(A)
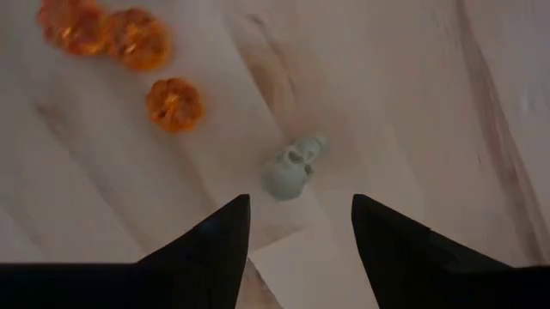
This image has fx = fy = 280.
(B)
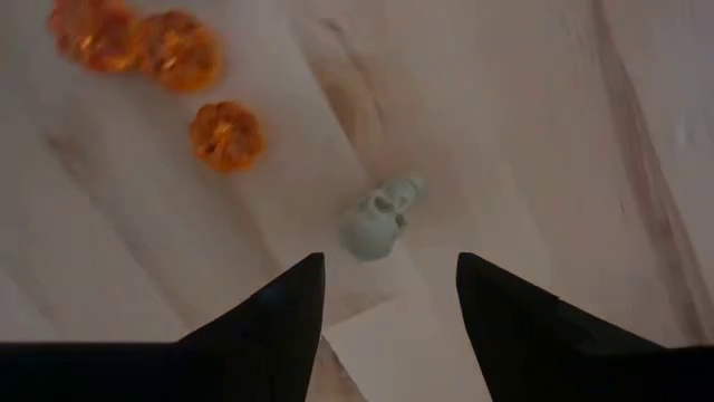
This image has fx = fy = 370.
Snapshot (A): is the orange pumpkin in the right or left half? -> left
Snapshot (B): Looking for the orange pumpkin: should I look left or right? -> left
